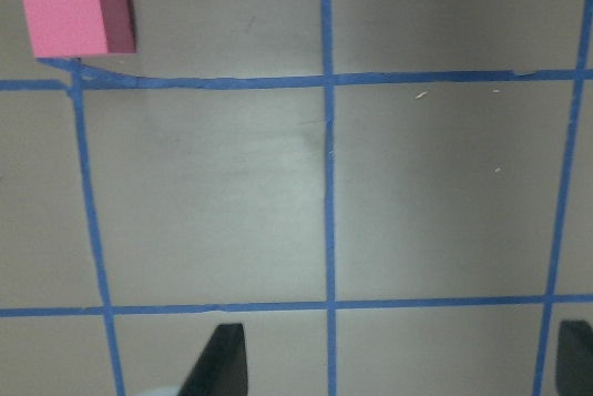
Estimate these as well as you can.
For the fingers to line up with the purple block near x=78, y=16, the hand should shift 24.4cm to the left.
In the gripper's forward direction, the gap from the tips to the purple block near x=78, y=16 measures 27.7cm.
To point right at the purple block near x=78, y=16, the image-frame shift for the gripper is up.
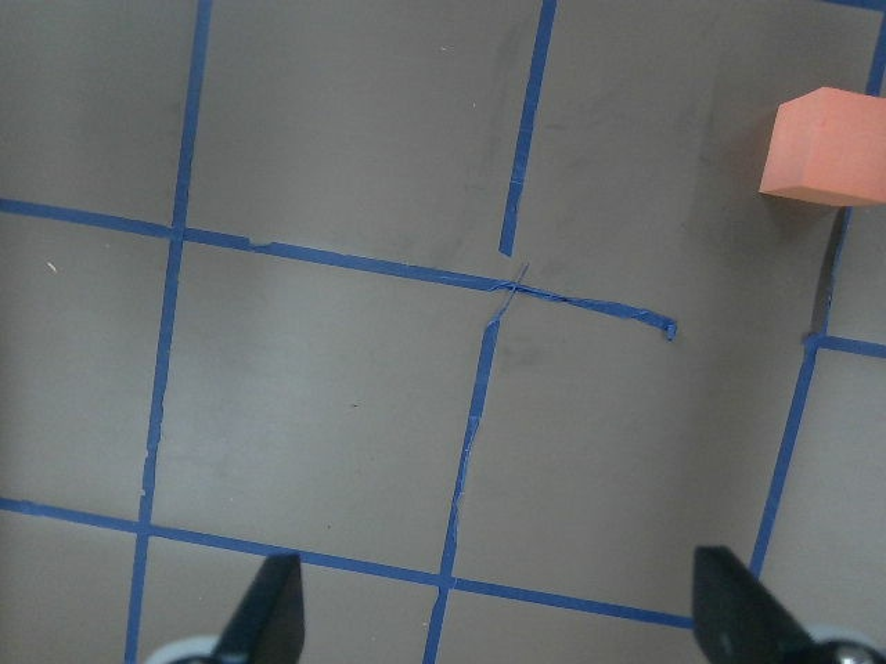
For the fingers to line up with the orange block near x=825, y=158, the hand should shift 22.4cm to the right.
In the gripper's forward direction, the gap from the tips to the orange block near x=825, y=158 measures 26.0cm.
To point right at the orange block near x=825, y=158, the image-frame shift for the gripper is up.
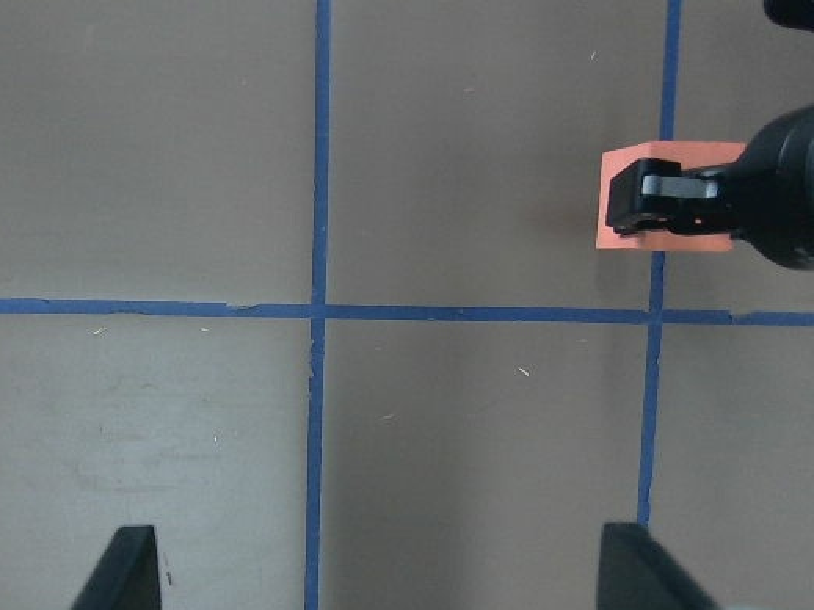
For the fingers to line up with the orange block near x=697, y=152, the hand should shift 20.5cm to the right.
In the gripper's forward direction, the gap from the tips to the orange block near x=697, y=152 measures 31.3cm.
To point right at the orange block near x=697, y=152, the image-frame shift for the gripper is up.
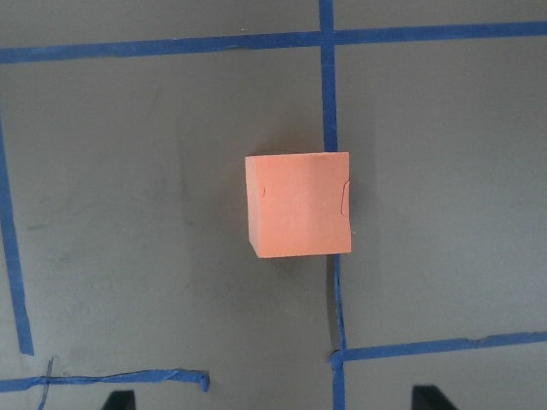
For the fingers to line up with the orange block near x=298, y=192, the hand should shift 2.4cm to the right.
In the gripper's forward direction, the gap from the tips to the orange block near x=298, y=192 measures 12.2cm.
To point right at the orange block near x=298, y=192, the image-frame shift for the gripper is up.
